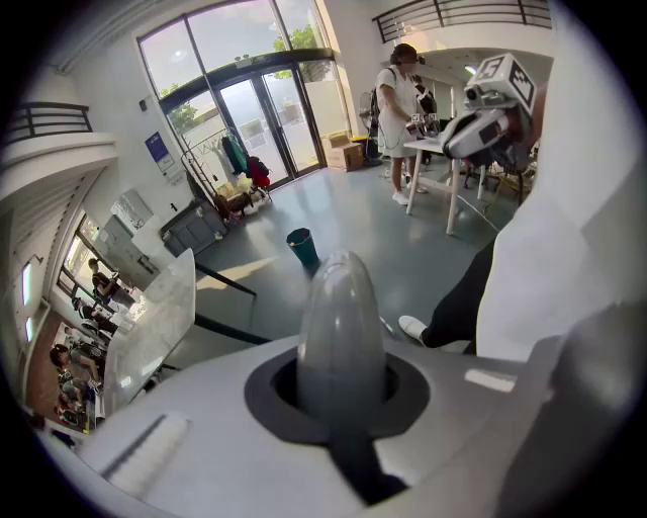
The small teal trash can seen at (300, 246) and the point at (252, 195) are 1.99 metres apart.
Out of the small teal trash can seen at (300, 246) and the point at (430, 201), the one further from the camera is the point at (430, 201).
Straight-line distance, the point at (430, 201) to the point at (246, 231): 2.50 metres.
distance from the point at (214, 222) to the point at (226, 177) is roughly 0.75 metres
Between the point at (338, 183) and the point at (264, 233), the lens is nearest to the point at (264, 233).
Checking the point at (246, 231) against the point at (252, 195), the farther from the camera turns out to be the point at (252, 195).
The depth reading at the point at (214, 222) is 2.12 metres.
